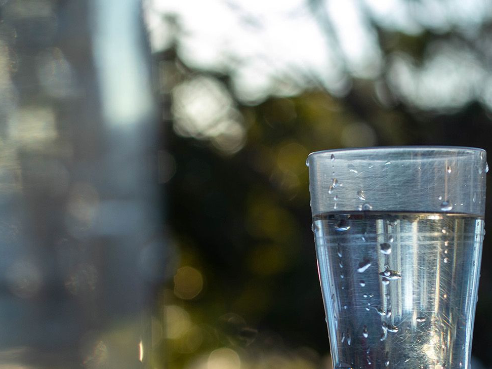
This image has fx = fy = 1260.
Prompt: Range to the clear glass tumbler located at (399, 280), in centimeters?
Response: 52.4

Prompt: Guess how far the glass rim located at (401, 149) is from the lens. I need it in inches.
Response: 20.6

